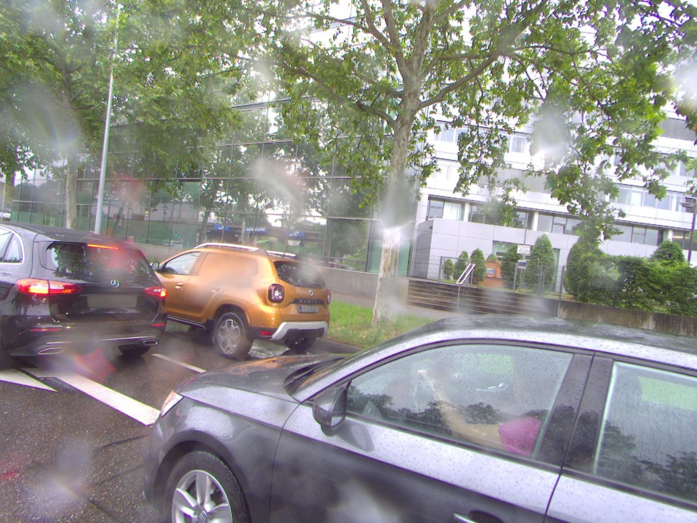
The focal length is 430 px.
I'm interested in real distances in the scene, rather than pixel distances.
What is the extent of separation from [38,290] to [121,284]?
0.80 meters

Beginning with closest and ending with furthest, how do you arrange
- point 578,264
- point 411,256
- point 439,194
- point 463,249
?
point 578,264, point 411,256, point 463,249, point 439,194

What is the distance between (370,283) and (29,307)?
16.6m

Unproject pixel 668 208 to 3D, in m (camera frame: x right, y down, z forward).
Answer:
(34.12, -5.46, 45.06)

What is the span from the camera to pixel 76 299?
466cm

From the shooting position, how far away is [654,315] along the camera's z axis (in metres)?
14.3

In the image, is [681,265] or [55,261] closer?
[55,261]

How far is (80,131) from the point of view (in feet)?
59.3

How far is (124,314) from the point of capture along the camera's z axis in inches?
199

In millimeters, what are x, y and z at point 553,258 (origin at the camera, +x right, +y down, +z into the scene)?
(9543, -119, 19696)

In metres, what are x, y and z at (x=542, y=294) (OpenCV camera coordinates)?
(8.35, 1.37, 18.22)

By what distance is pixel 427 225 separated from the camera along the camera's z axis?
131 feet

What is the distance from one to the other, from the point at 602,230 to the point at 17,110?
2163cm

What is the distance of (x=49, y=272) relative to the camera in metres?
4.49

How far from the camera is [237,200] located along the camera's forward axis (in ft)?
123

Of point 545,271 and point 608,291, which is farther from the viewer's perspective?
point 545,271

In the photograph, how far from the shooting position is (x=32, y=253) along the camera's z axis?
4518 mm

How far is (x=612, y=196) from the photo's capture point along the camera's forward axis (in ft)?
27.3

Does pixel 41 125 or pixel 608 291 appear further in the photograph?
pixel 41 125

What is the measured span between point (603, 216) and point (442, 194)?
117ft

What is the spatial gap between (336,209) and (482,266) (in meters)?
10.4

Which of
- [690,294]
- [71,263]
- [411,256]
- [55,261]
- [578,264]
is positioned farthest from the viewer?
[411,256]

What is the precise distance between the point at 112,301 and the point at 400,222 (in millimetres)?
6408
